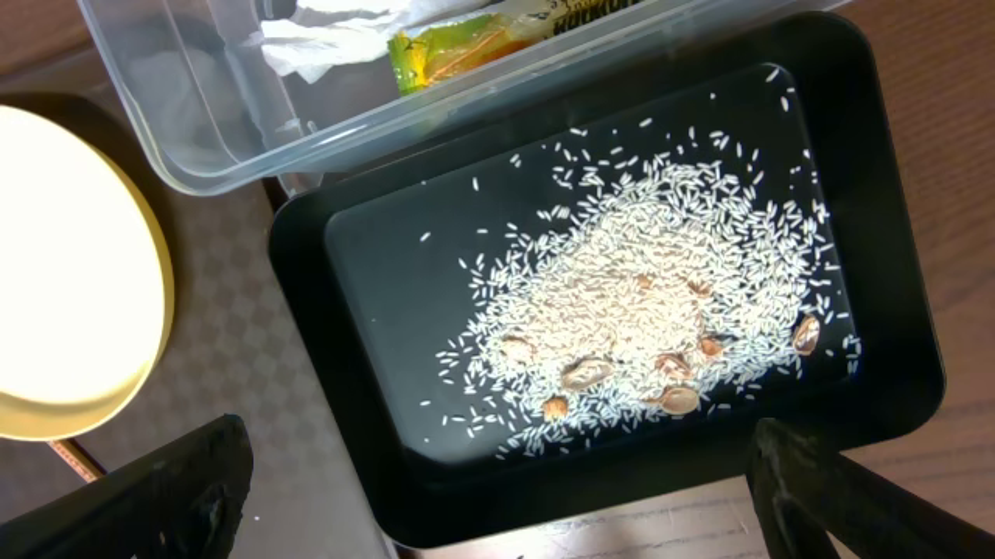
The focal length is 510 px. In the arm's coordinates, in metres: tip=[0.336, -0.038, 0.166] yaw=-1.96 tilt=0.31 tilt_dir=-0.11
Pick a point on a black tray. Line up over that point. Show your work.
Black tray: pixel (446, 497)
Going straight down, the gripper lands at: (522, 300)
Offset right in the image ≈ -0.041 m
Offset up in the image ≈ -0.115 m
Image right, in the arm's axes = (cos(yaw), sin(yaw)) = (cos(-1.96), sin(-1.96)) = (-0.379, -0.925)
Image up, in the arm's axes = (-sin(yaw), cos(yaw)) = (0.925, -0.379)
Move = offset right × image right + offset up × image up = -0.041 × (-0.379, -0.925) + (-0.115) × (0.925, -0.379) = (-0.091, 0.082) m
Target = tip + move = (0.336, -0.038) + (-0.091, 0.082) = (0.245, 0.044) m
Distance to move = √((-0.091)² + 0.082²) = 0.122 m
Lined up to begin with (within 0.02 m)? 0.122 ≥ 0.02, so no
